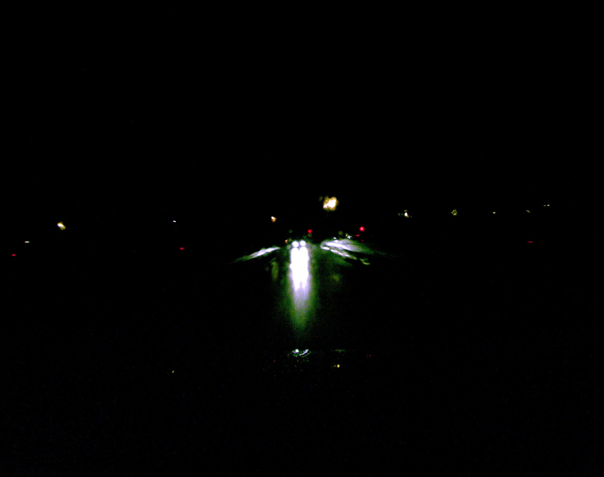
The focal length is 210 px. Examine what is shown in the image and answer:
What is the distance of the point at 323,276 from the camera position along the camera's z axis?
9114 millimetres

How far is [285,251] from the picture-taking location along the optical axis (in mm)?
29842

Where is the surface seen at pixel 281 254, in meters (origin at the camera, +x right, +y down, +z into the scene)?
(-2.36, 1.54, 23.42)

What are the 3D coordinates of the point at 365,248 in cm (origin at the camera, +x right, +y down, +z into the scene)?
(364, 45, 1230)

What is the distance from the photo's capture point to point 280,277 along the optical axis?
9.23 m

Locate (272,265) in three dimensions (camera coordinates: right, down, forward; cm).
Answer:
(-208, 162, 1422)

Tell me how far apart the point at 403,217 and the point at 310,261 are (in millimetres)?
54034

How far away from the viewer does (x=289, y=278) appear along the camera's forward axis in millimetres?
8930

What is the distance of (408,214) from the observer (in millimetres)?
61209

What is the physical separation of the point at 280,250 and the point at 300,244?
8.84 m

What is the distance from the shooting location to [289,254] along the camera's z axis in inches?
903

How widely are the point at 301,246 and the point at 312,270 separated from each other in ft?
89.1

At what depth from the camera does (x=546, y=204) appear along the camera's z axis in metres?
24.5

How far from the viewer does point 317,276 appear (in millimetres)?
9357

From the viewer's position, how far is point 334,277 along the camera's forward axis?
29.3 feet
